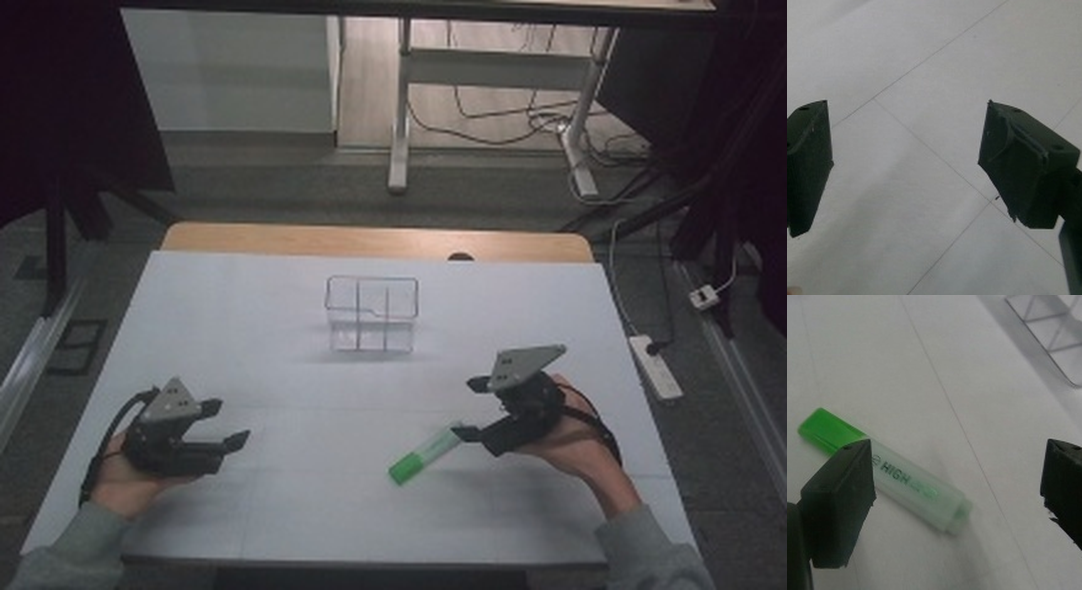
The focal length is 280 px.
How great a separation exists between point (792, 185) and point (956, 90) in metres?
0.13

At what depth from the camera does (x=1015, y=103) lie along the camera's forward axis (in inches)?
7.35

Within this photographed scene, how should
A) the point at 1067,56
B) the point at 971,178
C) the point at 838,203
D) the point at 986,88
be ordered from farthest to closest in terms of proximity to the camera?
the point at 1067,56 → the point at 986,88 → the point at 971,178 → the point at 838,203

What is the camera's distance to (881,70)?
186mm

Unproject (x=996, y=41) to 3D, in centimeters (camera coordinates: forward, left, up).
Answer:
(21.2, -4.4, 7.8)

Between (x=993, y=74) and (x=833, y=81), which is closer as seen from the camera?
(x=833, y=81)

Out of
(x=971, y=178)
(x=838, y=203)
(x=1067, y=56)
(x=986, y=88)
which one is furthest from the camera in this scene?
(x=1067, y=56)

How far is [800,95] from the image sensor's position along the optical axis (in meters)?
0.17

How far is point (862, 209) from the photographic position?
13.8 centimetres

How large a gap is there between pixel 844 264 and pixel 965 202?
6.9 centimetres

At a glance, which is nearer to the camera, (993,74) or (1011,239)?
(1011,239)

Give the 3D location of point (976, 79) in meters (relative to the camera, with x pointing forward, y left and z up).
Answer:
(0.193, -0.027, 0.046)

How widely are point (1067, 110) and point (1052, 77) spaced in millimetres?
27

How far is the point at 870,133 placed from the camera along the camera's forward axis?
0.528 ft

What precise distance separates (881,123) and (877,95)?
0.02 m

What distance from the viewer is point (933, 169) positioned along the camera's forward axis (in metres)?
0.16

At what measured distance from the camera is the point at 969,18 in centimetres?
22.1

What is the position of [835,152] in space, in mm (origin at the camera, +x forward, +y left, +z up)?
(151, 56, -3)

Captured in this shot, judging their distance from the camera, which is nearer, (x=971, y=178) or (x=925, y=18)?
(x=971, y=178)

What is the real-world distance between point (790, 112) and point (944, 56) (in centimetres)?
11.3

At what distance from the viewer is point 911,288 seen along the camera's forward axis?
12.6 cm

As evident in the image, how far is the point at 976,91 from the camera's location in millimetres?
188

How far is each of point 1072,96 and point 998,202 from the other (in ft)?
0.30
